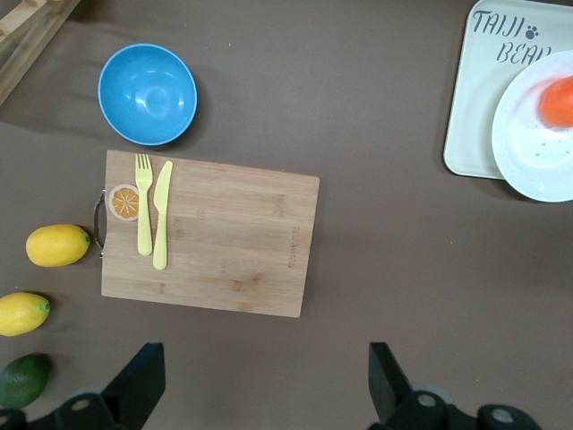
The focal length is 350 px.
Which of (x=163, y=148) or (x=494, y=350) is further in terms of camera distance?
(x=494, y=350)

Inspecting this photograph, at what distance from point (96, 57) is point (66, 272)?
13.48 inches

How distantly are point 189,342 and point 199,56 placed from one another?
46.4 cm

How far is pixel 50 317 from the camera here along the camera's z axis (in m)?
0.578

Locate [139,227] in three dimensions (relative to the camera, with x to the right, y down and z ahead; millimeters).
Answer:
(-235, 13, 541)

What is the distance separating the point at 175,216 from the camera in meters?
0.544

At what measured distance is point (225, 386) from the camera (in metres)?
0.612

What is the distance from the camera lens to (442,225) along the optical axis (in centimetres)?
57.6

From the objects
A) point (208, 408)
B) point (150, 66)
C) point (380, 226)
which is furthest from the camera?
point (208, 408)

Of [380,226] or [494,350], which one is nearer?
[380,226]

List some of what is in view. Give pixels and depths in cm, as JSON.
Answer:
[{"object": "plate", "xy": [537, 144], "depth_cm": 55.8}, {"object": "tray", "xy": [474, 99], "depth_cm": 54.3}]

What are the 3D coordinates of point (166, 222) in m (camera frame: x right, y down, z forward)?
(-0.193, 0.006, 0.546)

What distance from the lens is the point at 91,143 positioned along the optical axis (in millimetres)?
533

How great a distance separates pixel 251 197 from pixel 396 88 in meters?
0.282

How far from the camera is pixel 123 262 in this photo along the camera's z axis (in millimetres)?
555

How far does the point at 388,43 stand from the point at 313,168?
220 millimetres

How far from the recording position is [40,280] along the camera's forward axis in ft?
1.859

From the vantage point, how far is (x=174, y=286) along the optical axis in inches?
22.24
